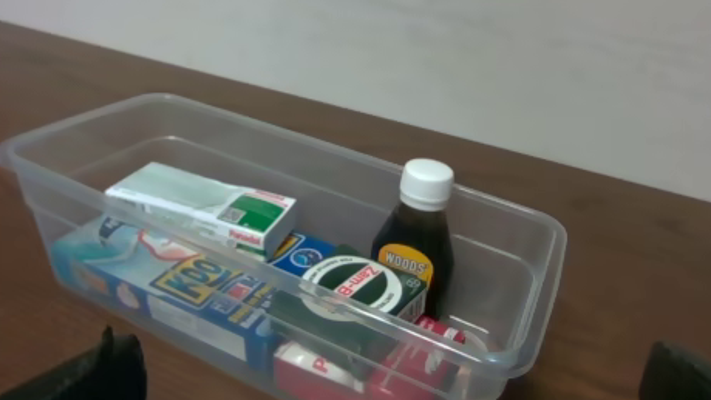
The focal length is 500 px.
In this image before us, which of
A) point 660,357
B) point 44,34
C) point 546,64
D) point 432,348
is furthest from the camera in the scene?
point 44,34

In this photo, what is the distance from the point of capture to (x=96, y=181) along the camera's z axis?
37.0cm

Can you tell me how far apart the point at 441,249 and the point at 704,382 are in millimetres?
231

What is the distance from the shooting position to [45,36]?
2.704 feet

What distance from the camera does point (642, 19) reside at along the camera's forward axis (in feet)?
1.584

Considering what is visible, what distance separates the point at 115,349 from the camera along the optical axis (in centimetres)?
9.2

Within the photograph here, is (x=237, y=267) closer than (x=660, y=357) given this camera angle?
No

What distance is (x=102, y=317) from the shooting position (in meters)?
0.334

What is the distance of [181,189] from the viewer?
0.365 metres

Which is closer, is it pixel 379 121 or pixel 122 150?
pixel 122 150

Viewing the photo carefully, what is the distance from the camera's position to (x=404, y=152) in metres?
0.576

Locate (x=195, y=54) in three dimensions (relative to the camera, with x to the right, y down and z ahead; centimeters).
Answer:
(-22.7, -20.8, 73.4)

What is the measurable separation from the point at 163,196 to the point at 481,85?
385 mm

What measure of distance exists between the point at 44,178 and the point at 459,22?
439mm

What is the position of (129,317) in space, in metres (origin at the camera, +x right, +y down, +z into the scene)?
(-0.143, 0.075, 0.330)

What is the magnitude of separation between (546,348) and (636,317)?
89mm

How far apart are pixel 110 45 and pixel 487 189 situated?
62.3 centimetres

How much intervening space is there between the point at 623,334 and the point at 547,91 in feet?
0.991

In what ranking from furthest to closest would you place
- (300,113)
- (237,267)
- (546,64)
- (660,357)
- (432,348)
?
(300,113) > (546,64) > (237,267) > (432,348) > (660,357)

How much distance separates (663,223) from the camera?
1.597ft

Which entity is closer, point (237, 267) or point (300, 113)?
point (237, 267)

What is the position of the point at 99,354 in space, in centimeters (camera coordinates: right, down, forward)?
(-4.4, 2.6, 8.9)

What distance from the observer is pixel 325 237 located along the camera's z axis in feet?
1.241
